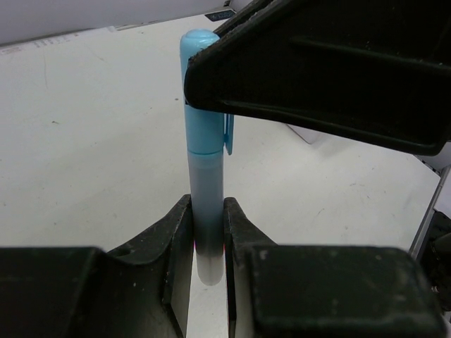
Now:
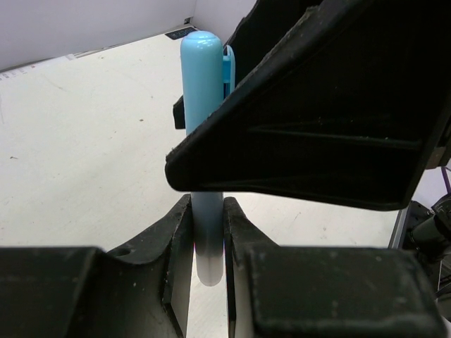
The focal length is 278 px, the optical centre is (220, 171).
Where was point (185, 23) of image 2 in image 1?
[225, 6]
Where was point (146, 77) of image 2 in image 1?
hidden
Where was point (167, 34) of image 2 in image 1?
[206, 15]
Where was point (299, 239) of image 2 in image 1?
[320, 234]
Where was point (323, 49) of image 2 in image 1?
moved
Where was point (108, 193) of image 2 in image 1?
[141, 167]
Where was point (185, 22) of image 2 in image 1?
[225, 5]
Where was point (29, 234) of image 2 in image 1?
[66, 197]
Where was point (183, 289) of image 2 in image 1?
on the gripper
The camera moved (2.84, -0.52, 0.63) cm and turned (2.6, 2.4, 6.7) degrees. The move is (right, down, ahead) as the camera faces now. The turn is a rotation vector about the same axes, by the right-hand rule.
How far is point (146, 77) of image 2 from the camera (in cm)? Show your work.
Match in image 1: hidden, so can't triangulate
Depth ≈ 59.3 cm
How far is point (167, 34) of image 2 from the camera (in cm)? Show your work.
Match in image 1: (206, 15)
Lens distortion: small
Without the rotation = (206, 15) rotated by (-2.6, -2.4, -6.7) degrees = (178, 34)
Disparity in x = 178 - 167 = 11 px
Pixels from centre = 178 - 220 = -42 px
Depth = (focal length * move right - pixels from centre * move ahead) / disparity = (278 * 2.84 - (-42) * 0.63) / 11 = (789.52 - (-26.46)) / 11 = 815.98 / 11 = 74.2 cm
